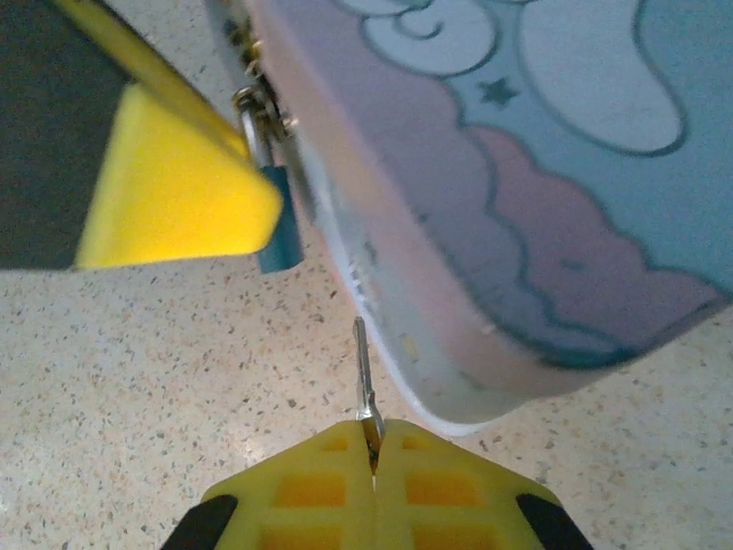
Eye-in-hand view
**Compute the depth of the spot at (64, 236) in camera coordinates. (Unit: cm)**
8.0 cm.

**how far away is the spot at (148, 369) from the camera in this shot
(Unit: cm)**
21.8 cm.

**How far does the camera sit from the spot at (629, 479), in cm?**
13.9 cm.

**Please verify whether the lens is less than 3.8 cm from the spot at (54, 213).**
No.

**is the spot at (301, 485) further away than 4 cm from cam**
Yes.

